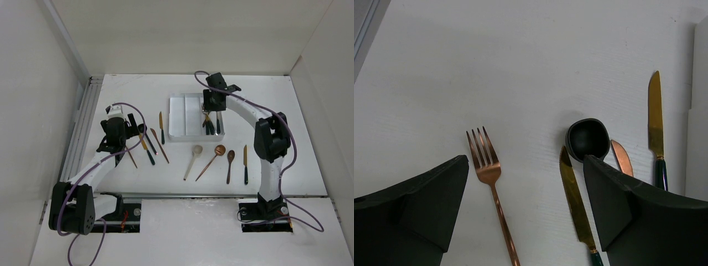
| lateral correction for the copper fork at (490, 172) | 4.0 centimeters to the left. |
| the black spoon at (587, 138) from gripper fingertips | 11.2 centimeters. |
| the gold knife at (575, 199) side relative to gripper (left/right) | Right. |
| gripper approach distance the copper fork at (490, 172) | 3.7 centimeters. |
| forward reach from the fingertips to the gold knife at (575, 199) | 1.4 centimeters. |
